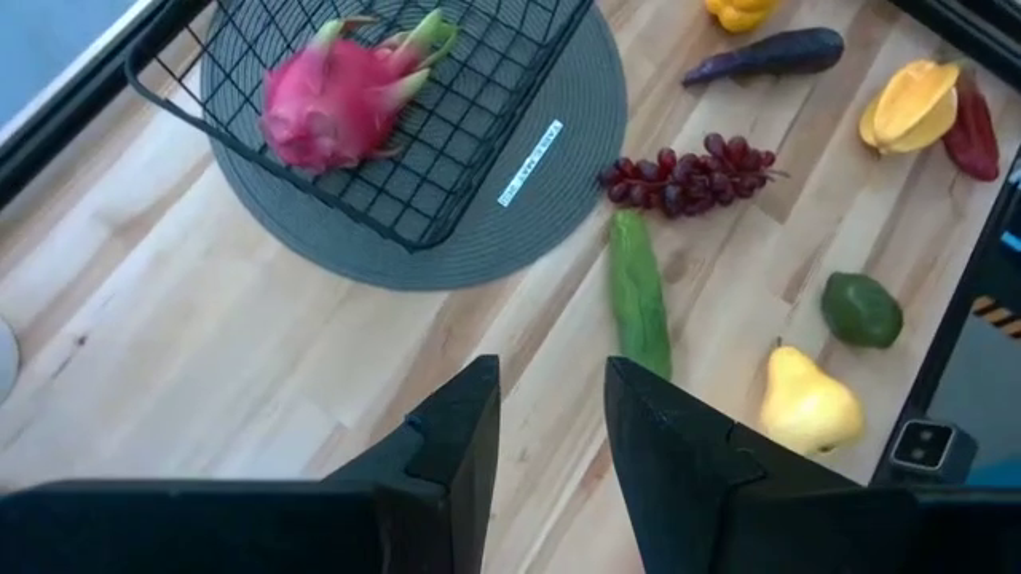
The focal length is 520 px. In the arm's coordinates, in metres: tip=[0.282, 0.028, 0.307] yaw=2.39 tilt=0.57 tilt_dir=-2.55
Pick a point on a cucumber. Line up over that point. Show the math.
Cucumber: pixel (635, 289)
Going straight down, the gripper lands at: (472, 395)
Error right in the picture: about 0.129 m
Error up in the picture: about 0.085 m
Picture right, in the arm's axes = (cos(yaw), sin(yaw)) = (cos(2.39), sin(2.39)) = (-0.731, 0.683)
Picture up, in the arm's axes = (-sin(yaw), cos(yaw)) = (-0.683, -0.731)
Move = error right * picture right + error up * picture up = 0.129 * (-0.731, 0.683) + 0.085 * (-0.683, -0.731) = (-0.152, 0.026) m
Target = tip + move = (0.282, 0.028) + (-0.152, 0.026) = (0.130, 0.054) m
Distance to move = sqrt((-0.152)^2 + 0.026^2) = 0.154 m
Lined up already (within 0.02 m)? 0.154 >= 0.02, so no
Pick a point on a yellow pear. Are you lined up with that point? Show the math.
Yellow pear: pixel (814, 416)
Going straight down, the gripper lands at: (472, 395)
Error right in the picture: about 0.256 m
Error up in the picture: about -0.017 m
Picture right, in the arm's axes = (cos(yaw), sin(yaw)) = (cos(2.39), sin(2.39)) = (-0.731, 0.683)
Picture up, in the arm's axes = (-sin(yaw), cos(yaw)) = (-0.683, -0.731)
Move = error right * picture right + error up * picture up = 0.256 * (-0.731, 0.683) + (-0.017) * (-0.683, -0.731) = (-0.176, 0.187) m
Target = tip + move = (0.282, 0.028) + (-0.176, 0.187) = (0.106, 0.215) m
Distance to move = sqrt((-0.176)^2 + 0.187^2) = 0.257 m
Lined up (within 0.02 m)? 0.257 >= 0.02, so no
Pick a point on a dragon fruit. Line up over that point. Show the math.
Dragon fruit: pixel (342, 88)
Going straight down, the gripper lands at: (472, 395)
Error right in the picture: about -0.098 m
Error up in the picture: about 0.208 m
Picture right, in the arm's axes = (cos(yaw), sin(yaw)) = (cos(2.39), sin(2.39)) = (-0.731, 0.683)
Picture up, in the arm's axes = (-sin(yaw), cos(yaw)) = (-0.683, -0.731)
Move = error right * picture right + error up * picture up = -0.098 * (-0.731, 0.683) + 0.208 * (-0.683, -0.731) = (-0.070, -0.219) m
Target = tip + move = (0.282, 0.028) + (-0.070, -0.219) = (0.212, -0.191) m
Distance to move = sqrt((-0.070)^2 + (-0.219)^2) = 0.230 m
Lined up already (within 0.02 m)? 0.230 >= 0.02, so no
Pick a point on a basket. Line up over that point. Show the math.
Basket: pixel (406, 193)
Going straight down, the gripper lands at: (472, 395)
Error right in the picture: about -0.059 m
Error up in the picture: about 0.169 m
Picture right, in the arm's axes = (cos(yaw), sin(yaw)) = (cos(2.39), sin(2.39)) = (-0.731, 0.683)
Picture up, in the arm's axes = (-sin(yaw), cos(yaw)) = (-0.683, -0.731)
Move = error right * picture right + error up * picture up = -0.059 * (-0.731, 0.683) + 0.169 * (-0.683, -0.731) = (-0.072, -0.164) m
Target = tip + move = (0.282, 0.028) + (-0.072, -0.164) = (0.210, -0.136) m
Distance to move = sqrt((-0.072)^2 + (-0.164)^2) = 0.179 m
Lined up already (within 0.02 m)? 0.179 >= 0.02, so no
